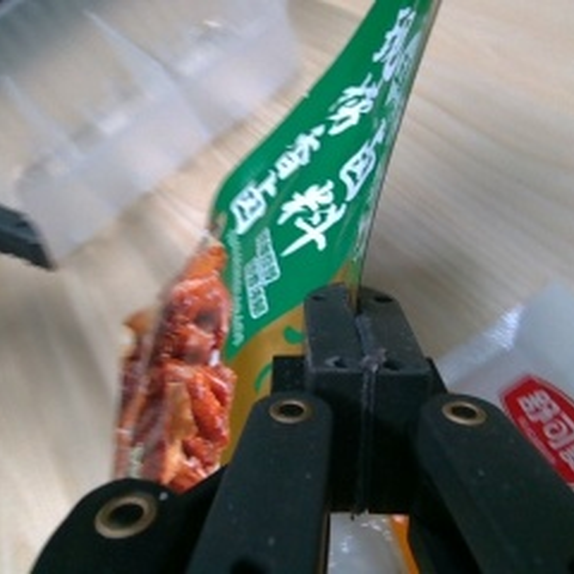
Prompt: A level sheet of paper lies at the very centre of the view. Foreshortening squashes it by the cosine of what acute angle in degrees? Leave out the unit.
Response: 39

